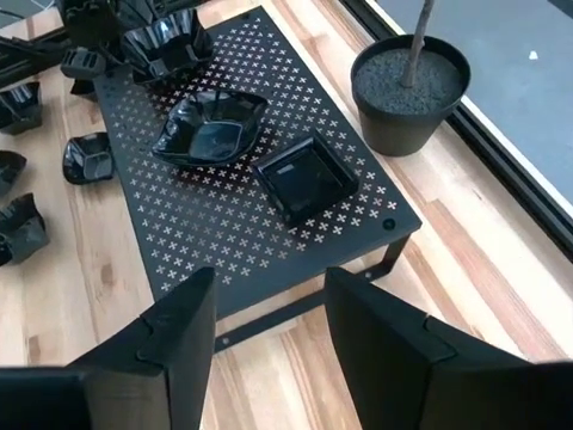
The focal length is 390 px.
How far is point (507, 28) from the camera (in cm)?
162.1
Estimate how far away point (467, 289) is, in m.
0.40
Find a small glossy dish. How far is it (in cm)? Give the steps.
Pixel: (211, 127)
Edge pixels: (162, 128), (259, 128)
Size in pixels = 259 - 162 = 97 px
Real size ≈ 8.7 cm
Distance from the camera = focal length · real size / size in pixels = 390 · 8.7 / 97 = 35.0 cm
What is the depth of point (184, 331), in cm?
6.8
